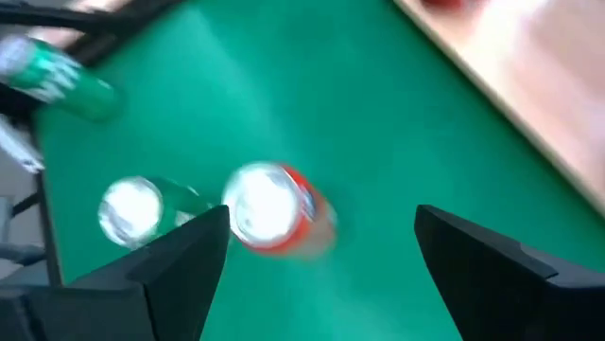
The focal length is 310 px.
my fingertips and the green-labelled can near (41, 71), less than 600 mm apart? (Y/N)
Y

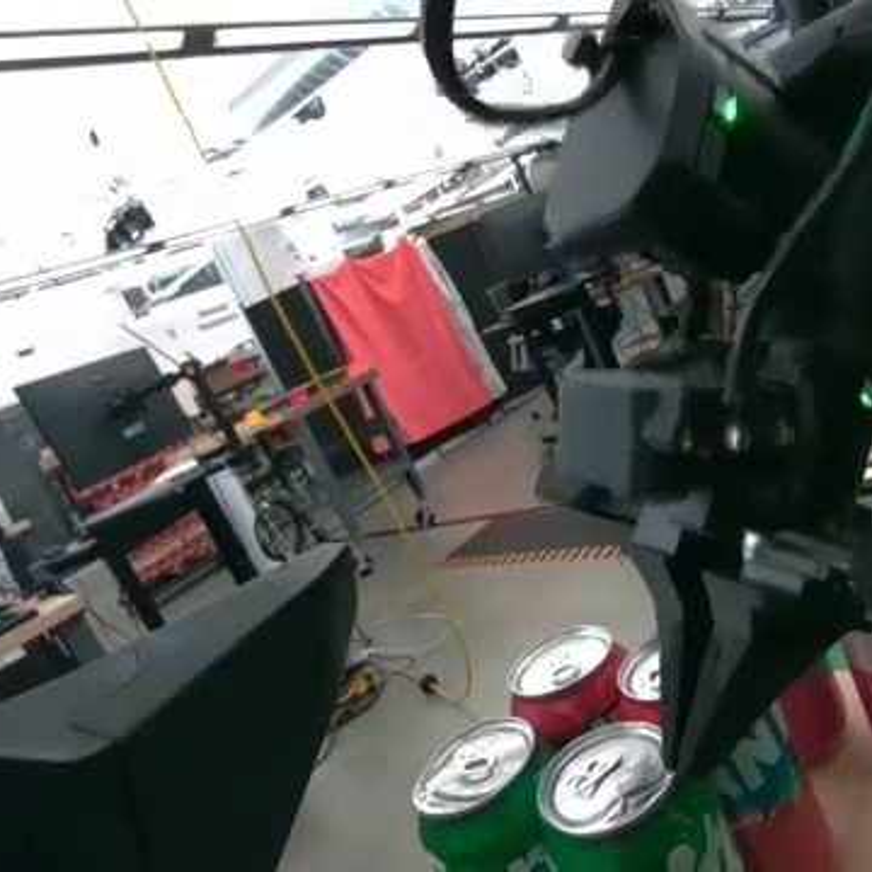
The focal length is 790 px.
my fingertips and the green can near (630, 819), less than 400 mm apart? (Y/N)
Y

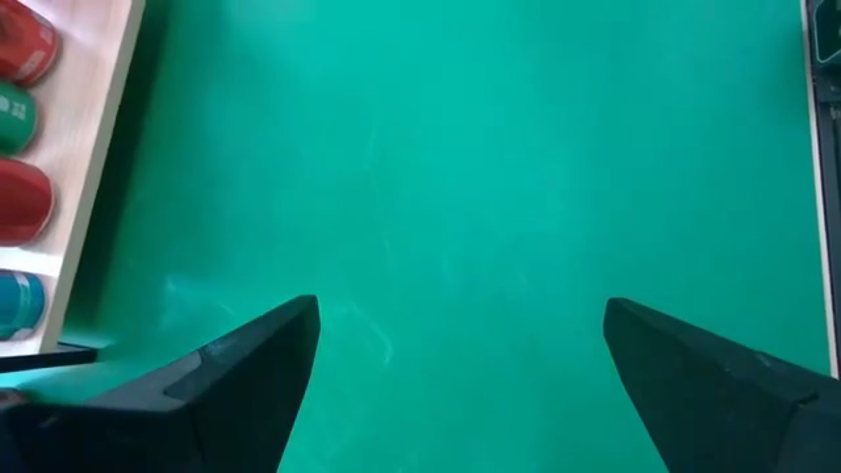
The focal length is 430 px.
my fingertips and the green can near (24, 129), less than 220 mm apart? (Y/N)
N

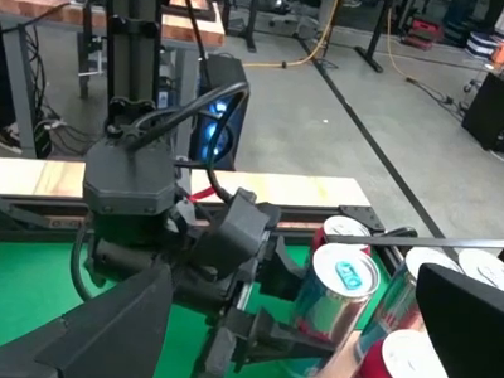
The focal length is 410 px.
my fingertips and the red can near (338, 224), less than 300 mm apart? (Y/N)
N

